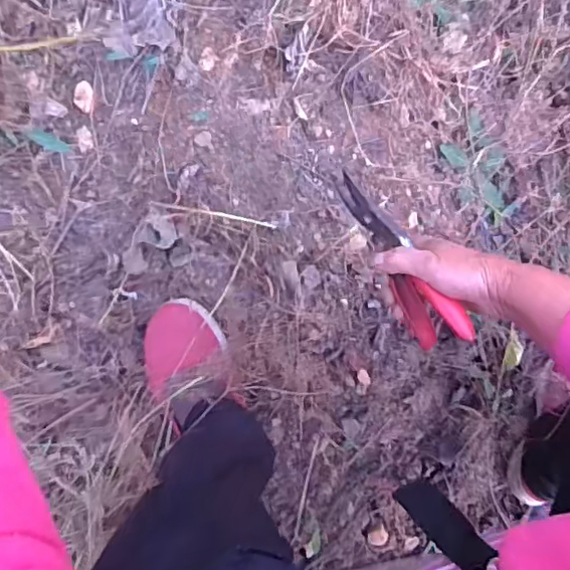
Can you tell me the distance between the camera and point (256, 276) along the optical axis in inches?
30.16

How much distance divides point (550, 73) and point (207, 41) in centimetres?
51.5

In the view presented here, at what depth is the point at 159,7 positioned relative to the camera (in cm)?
74.5

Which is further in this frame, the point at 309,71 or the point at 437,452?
the point at 437,452

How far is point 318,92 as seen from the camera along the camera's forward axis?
0.755 m

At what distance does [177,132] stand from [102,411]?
372 millimetres

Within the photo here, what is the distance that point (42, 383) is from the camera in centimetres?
78.7

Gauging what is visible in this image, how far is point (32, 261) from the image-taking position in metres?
0.753

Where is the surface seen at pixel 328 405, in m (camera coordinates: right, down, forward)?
(0.064, 0.163, 0.803)

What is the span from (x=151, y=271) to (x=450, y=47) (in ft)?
1.689

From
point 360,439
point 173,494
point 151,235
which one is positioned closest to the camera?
point 173,494

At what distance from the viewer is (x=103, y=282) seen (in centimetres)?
77.7

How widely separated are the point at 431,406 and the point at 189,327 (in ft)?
1.232

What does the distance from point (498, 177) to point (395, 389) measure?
352 millimetres

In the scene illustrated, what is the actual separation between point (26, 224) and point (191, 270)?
20.8cm

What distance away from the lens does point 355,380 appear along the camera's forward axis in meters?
0.812

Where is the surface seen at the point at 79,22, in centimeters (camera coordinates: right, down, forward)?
(-26.5, -34.7, 77.4)

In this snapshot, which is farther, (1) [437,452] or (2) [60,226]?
(1) [437,452]

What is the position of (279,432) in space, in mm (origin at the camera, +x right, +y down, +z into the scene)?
(-2, 195, 794)

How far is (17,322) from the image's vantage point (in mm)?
781

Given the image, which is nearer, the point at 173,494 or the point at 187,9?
the point at 173,494

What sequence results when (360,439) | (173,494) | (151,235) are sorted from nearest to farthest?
(173,494) → (151,235) → (360,439)

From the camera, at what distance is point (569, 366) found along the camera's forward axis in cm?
44.0
